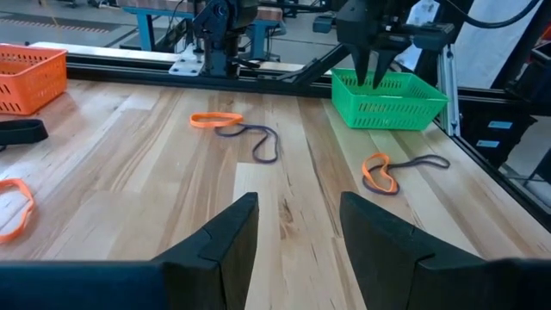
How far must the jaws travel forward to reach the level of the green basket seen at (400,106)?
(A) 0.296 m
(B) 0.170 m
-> A
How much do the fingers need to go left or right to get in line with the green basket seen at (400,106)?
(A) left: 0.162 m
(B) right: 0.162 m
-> B
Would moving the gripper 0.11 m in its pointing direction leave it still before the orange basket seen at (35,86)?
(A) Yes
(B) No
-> A
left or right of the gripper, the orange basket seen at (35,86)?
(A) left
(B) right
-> A
